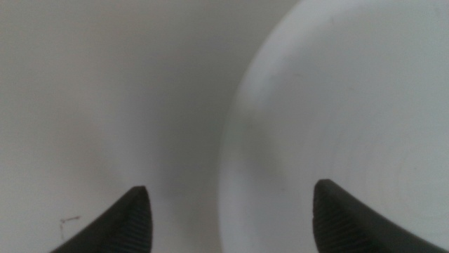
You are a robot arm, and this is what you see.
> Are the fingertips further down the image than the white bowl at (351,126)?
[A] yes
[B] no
[A] yes
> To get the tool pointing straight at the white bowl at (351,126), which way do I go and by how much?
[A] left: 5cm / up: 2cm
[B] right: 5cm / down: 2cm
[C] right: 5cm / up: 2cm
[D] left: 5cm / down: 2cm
[C] right: 5cm / up: 2cm
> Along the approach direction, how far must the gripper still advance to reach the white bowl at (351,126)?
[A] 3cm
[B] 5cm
[A] 3cm
